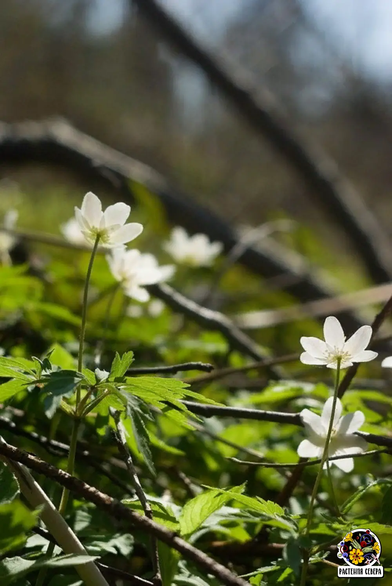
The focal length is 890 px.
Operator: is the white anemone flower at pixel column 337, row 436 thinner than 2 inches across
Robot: yes
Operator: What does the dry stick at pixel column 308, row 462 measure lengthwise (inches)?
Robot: 2.7 inches or so.
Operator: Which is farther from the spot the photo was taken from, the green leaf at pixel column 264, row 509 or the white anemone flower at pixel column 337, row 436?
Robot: Farther: the white anemone flower
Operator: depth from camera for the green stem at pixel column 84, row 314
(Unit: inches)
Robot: It's 15.0 inches away.
